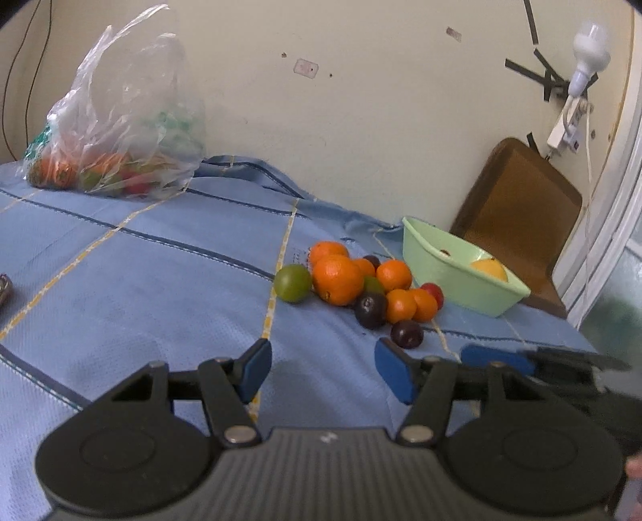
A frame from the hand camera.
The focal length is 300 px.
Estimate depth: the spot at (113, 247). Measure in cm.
20cm
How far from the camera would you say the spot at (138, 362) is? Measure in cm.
13cm
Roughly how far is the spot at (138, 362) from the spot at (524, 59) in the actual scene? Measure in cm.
71cm
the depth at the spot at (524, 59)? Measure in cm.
37cm
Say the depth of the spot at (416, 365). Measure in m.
0.11m
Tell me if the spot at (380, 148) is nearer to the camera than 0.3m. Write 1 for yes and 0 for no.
0
